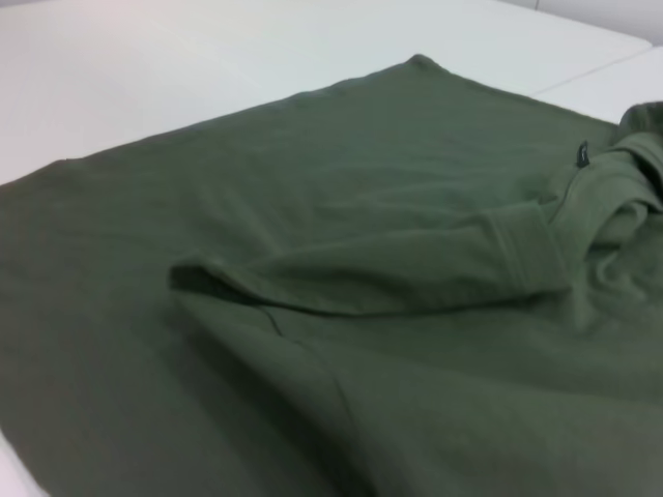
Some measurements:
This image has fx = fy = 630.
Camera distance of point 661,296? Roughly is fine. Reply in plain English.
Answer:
The z-distance from the camera to point 661,296 is 0.35 m.
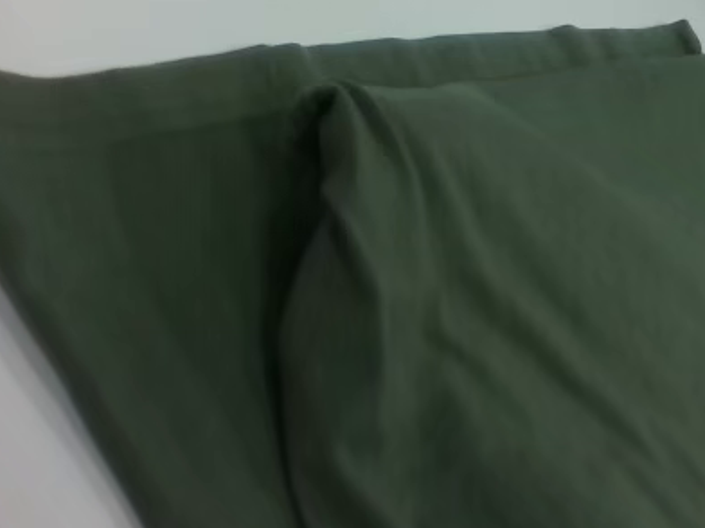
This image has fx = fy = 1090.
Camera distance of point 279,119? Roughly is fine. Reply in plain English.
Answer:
The z-distance from the camera to point 279,119 is 0.31 m.
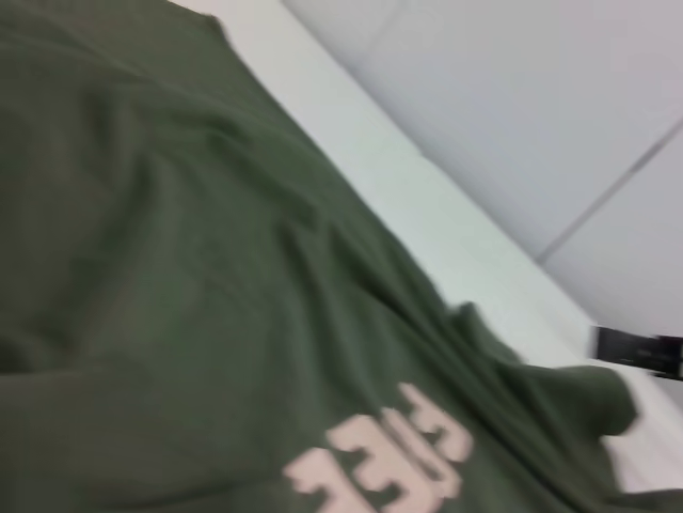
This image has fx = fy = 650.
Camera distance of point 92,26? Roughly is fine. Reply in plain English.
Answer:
The z-distance from the camera to point 92,26 is 0.47 m.
